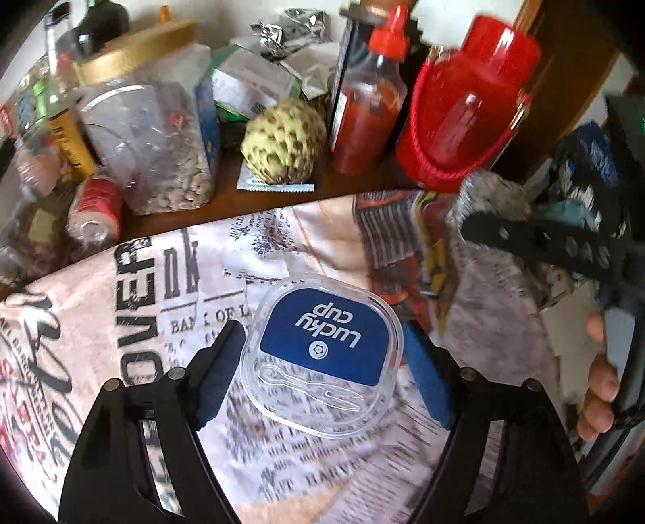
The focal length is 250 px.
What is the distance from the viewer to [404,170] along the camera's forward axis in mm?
220

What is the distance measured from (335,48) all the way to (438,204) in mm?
258

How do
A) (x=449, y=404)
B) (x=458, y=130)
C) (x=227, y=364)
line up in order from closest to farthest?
(x=449, y=404) → (x=227, y=364) → (x=458, y=130)

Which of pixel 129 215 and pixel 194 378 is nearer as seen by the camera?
pixel 194 378

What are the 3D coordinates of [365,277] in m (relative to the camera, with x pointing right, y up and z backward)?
(0.031, -0.013, -0.181)

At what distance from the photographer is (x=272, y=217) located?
0.627ft

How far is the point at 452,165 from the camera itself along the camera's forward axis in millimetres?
171

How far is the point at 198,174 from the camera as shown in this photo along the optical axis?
172mm

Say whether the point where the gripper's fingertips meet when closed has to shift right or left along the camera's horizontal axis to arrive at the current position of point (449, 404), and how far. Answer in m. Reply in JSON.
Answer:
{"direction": "right", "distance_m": 0.039}

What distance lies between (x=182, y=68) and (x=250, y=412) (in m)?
0.216

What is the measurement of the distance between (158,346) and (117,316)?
45mm

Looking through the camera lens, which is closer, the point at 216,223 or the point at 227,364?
the point at 227,364

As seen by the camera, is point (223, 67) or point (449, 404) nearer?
point (449, 404)

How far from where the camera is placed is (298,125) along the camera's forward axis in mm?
165

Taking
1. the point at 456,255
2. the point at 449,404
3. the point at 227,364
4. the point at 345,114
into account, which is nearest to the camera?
the point at 449,404

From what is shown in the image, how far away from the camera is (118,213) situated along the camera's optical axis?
0.495 feet

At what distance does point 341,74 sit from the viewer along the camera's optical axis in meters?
0.183

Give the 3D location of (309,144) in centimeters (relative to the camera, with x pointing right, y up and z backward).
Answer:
(-1.0, 8.6, -17.2)

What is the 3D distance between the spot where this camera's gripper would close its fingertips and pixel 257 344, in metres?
0.047

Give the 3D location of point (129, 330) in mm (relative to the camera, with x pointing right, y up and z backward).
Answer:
(-140, -52, -134)

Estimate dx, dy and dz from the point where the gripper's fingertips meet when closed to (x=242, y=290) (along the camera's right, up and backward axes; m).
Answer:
(-0.055, 0.014, -0.033)

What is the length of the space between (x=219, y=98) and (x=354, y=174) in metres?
0.155

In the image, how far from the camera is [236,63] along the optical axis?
7.11 inches

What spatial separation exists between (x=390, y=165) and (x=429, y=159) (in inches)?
2.28

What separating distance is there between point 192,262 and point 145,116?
109 millimetres

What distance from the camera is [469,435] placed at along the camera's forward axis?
0.143 feet

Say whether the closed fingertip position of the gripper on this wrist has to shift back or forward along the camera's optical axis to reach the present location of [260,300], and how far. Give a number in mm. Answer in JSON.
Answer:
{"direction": "forward", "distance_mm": 31}
